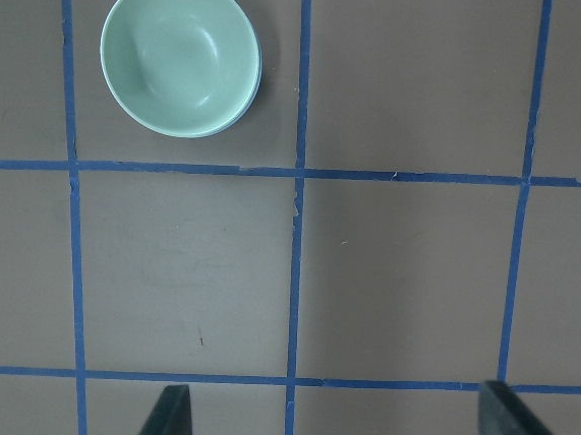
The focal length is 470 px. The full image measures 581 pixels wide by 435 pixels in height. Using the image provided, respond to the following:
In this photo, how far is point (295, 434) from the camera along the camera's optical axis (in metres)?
0.550

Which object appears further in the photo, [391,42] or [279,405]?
[279,405]

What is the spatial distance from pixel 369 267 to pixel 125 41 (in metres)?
0.333

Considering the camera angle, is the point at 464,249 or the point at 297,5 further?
the point at 464,249

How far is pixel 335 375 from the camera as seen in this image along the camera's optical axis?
53.8 cm

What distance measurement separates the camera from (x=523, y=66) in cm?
48.4

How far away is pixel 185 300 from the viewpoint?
0.526m

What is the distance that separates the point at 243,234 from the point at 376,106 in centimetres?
19.6

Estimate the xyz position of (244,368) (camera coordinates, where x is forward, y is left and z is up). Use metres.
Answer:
(0.537, 0.052, -0.173)

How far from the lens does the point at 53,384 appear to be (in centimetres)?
54.3

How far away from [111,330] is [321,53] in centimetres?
38.0

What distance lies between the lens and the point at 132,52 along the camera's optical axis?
450mm

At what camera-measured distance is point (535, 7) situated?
47.5 cm

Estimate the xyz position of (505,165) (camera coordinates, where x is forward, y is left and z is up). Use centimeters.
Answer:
(49.9, -22.8, 5.6)

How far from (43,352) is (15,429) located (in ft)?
0.348

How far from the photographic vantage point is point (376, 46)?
1.581ft

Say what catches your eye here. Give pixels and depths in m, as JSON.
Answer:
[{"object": "green bowl", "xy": [180, 69], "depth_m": 0.474}]
